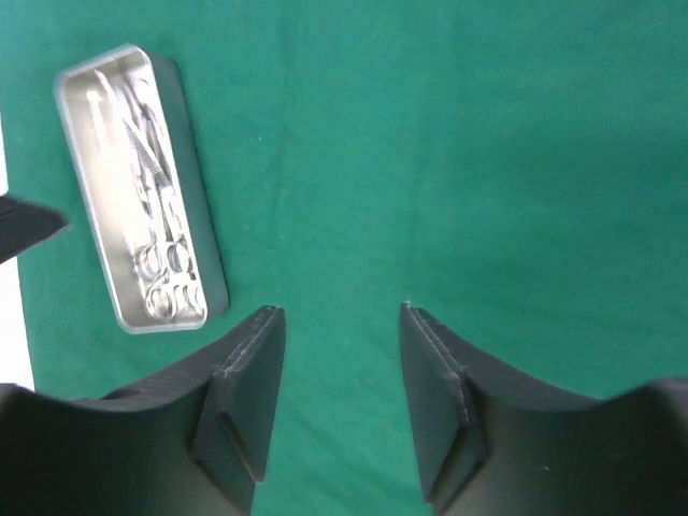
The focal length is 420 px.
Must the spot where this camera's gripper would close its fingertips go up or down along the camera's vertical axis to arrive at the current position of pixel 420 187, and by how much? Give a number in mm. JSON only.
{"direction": "up", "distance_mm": 63}

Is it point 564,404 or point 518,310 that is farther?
point 518,310

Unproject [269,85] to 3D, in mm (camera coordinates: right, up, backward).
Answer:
(-50, 119, -292)

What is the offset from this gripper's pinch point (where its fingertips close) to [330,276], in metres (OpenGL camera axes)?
(-0.005, 0.004, -0.154)

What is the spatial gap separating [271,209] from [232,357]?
0.225 m

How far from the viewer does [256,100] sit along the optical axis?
29.8 cm

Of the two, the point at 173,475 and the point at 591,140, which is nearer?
the point at 173,475

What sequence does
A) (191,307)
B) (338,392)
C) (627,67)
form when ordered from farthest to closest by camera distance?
(191,307), (338,392), (627,67)

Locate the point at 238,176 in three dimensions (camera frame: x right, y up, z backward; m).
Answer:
(-0.077, 0.059, -0.313)

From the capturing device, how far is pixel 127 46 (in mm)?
323

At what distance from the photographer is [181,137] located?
0.314 m

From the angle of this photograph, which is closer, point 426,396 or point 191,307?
point 426,396

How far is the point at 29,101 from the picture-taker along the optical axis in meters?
0.369

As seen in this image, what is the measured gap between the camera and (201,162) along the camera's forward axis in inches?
12.69

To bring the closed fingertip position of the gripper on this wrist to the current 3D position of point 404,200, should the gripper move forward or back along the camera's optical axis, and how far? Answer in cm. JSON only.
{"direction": "forward", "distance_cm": 12.7}

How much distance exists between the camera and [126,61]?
327 mm

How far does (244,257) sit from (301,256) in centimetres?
4.8

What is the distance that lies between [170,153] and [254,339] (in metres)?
0.248

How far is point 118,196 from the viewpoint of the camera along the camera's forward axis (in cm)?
35.4

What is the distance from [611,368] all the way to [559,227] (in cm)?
9.1

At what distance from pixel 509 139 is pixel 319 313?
0.172 metres

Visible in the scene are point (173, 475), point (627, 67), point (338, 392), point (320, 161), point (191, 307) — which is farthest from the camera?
point (191, 307)

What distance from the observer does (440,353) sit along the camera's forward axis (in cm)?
9.6

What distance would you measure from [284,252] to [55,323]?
26.5 centimetres

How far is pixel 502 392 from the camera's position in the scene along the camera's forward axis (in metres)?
0.071

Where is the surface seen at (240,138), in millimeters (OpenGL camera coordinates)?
(-74, 86, -307)

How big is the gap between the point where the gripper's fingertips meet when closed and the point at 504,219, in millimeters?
155
